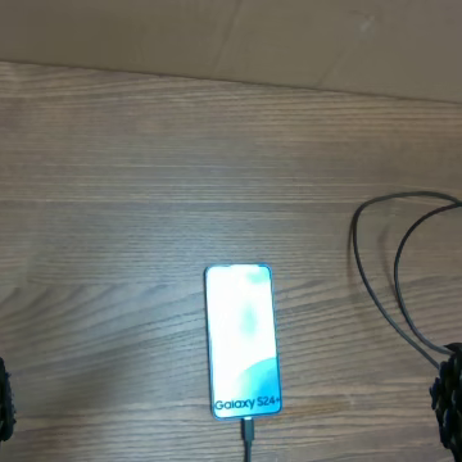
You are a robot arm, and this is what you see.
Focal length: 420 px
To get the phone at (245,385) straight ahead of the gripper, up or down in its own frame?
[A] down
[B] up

A

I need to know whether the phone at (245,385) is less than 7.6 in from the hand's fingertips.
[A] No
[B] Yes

A

